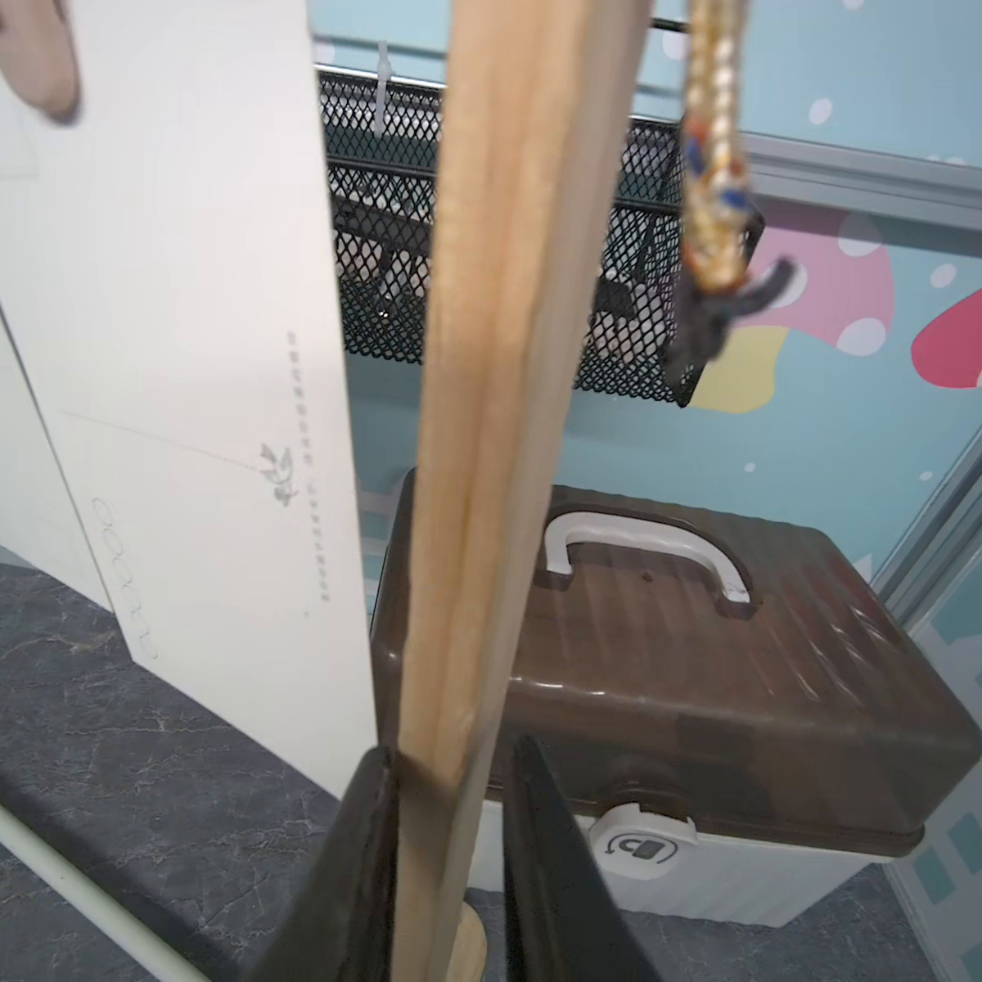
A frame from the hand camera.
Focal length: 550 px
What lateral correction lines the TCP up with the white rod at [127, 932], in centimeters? 19.8 cm left
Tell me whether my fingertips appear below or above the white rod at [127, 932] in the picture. above
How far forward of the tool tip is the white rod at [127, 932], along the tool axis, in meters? 0.122 m
